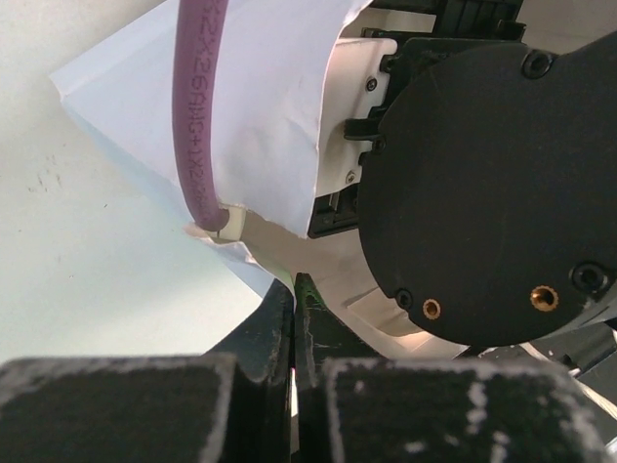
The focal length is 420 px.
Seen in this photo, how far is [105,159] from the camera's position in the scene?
13.41 inches

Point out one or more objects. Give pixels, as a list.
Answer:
- purple cable (197, 113)

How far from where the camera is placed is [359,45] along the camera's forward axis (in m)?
0.145

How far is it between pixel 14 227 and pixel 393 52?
1.019 ft

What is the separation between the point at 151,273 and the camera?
1.078 feet

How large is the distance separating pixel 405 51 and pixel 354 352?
0.120 metres

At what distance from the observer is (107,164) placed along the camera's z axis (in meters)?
0.340

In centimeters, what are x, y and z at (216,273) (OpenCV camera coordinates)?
(-7.5, 3.4, 33.8)

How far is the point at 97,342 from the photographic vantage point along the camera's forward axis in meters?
0.311

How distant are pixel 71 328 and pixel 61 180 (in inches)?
4.63

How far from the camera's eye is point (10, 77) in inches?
13.37

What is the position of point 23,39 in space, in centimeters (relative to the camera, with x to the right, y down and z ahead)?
(-24.2, -16.3, 34.9)

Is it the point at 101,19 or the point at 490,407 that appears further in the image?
the point at 101,19

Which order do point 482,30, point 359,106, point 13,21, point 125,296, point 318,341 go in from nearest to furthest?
point 318,341
point 359,106
point 482,30
point 125,296
point 13,21

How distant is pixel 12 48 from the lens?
345mm

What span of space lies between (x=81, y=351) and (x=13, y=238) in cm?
10.2

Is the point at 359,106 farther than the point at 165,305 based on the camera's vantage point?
No

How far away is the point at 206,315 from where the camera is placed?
33.0 cm
